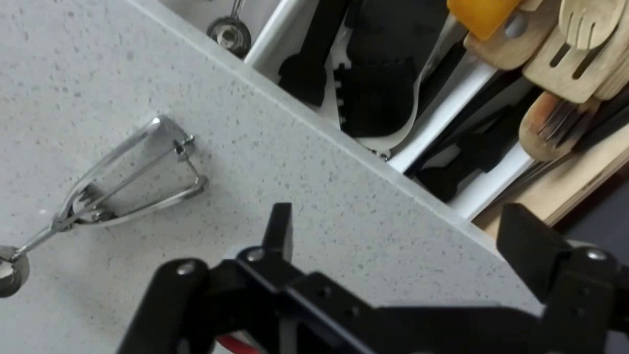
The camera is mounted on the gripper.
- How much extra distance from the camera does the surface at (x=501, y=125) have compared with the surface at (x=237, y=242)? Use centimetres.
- about 8.6 centimeters
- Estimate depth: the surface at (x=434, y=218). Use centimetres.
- about 29.5 centimeters
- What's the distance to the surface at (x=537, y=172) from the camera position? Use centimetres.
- about 39.8 centimeters
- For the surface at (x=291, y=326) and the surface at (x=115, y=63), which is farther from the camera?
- the surface at (x=115, y=63)
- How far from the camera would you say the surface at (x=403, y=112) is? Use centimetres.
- about 38.6 centimeters
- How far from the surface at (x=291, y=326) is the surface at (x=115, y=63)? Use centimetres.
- about 23.3 centimeters
